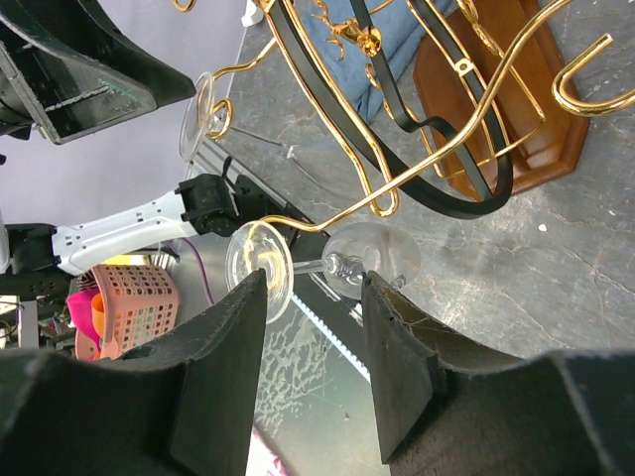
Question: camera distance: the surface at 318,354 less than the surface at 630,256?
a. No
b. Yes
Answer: a

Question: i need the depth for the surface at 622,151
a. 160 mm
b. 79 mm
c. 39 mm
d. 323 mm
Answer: d

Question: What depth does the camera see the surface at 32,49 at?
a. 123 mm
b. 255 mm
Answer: b

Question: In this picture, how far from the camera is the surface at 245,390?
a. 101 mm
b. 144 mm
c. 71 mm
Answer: a

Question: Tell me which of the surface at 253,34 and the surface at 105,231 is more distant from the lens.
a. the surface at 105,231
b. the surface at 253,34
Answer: b

